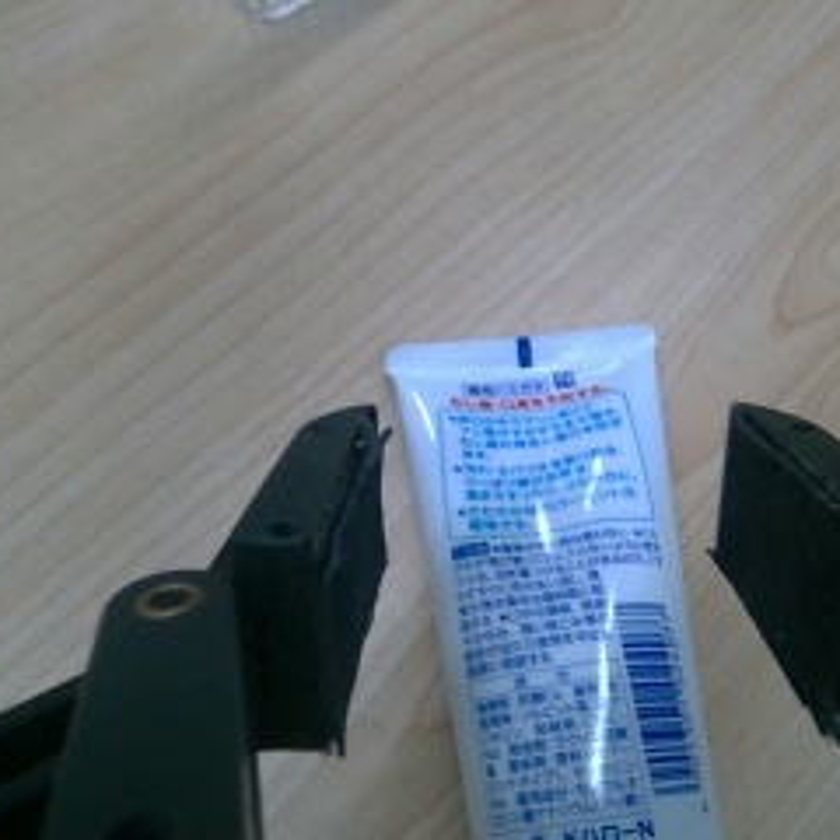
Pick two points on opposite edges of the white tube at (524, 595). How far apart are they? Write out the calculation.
True size ≈ 5.1 cm
Edges: (439, 607), (682, 575)
Size in the image = √((682 − 439)² + (607 − 575)²) = 245 px
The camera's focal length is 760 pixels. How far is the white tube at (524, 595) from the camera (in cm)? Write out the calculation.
Distance = focal length × true size ÷ size in the image = 760 × 5.1 ÷ 245 = 15.8 cm
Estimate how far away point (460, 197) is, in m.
0.20
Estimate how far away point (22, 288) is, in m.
0.18
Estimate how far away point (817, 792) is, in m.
0.15
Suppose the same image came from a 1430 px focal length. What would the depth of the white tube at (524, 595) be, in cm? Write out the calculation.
Distance = focal length × true size ÷ size in the image = 1430 × 5.1 ÷ 245 = 29.8 cm
